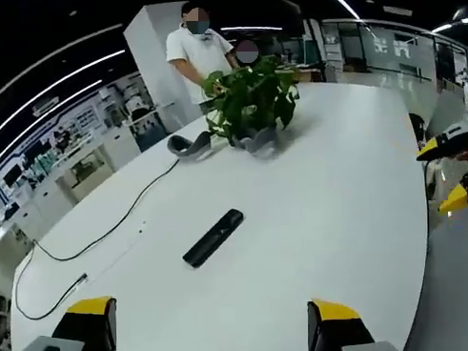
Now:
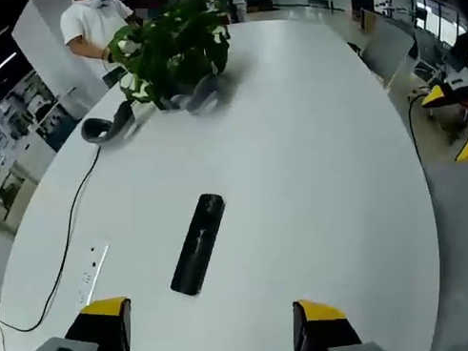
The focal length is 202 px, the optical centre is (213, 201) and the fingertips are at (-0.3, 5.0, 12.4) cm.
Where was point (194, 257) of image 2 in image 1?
[207, 245]
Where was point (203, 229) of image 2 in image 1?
[223, 229]
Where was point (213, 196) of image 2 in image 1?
[238, 212]
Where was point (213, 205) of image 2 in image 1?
[236, 218]
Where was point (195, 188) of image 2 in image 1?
[231, 204]
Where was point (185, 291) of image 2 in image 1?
[191, 263]
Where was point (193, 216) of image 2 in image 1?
[219, 220]
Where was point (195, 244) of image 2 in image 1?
[213, 237]
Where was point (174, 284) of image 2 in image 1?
[186, 257]
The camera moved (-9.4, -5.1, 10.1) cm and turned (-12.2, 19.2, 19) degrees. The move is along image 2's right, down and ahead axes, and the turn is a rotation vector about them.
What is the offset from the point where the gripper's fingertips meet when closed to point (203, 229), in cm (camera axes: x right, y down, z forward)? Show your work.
In image 1: (223, 229)
Lens distortion: small
Corrected for the turn = (223, 229) rotated by (12.2, -19.2, -19) degrees = (157, 193)
Disparity in x = 157 − 203 = -46 px
Pixels from centre = 157 − 213 = -56 px
Depth = (focal length × move right − pixels from centre × move ahead) ÷ disparity = (202 × (-9.4) − (-56) × 10.1) ÷ (-46) = (-1898.8 − (-565.6)) ÷ (-46) = -1333.2 ÷ (-46) = 29.0 cm
Right of the camera = (x − centre x) × depth ÷ focal length = (203 − 213) × 29.0 ÷ 202 = -1.4 cm
Down from the camera = (y − centre y) × depth ÷ focal length = (229 − 201) × 29.0 ÷ 202 = 4.0 cm
From the fingertips = (right, down, depth) − fingertips = (-1.4, 4.0, 29.0) − (-0.3, 5.0, 12.4) = (-1.1, -1.0, 16.6) cm
Between the fingers? no
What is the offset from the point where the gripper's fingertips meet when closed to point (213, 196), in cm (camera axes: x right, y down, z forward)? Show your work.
In image 1: (238, 212)
Lens distortion: small
Corrected for the turn = (238, 212) rotated by (12.2, -19.2, -19) degrees = (165, 171)
Disparity in x = 165 − 213 = -48 px
Pixels from centre = 165 − 213 = -48 px
Depth = (focal length × move right − pixels from centre × move ahead) ÷ disparity = (202 × (-9.4) − (-48) × 10.1) ÷ (-48) = (-1898.8 − (-484.8)) ÷ (-48) = -1414 ÷ (-48) = 29.5 cm
Right of the camera = (x − centre x) × depth ÷ focal length = (213 − 213) × 29.5 ÷ 202 = 0.0 cm
Down from the camera = (y − centre y) × depth ÷ focal length = (196 − 201) × 29.5 ÷ 202 = -0.7 cm
From the fingertips = (right, down, depth) − fingertips = (0.0, -0.7, 29.5) − (-0.3, 5.0, 12.4) = (0.3, -5.7, 17.1) cm
Between the fingers? no
